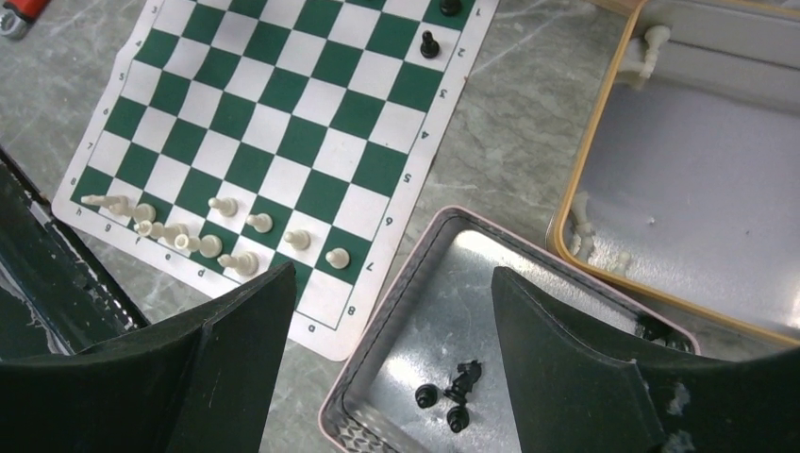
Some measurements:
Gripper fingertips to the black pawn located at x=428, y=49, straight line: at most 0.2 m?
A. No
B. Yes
A
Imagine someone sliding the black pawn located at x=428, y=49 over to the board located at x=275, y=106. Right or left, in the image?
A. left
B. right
A
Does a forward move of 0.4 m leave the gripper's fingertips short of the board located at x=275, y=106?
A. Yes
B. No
B
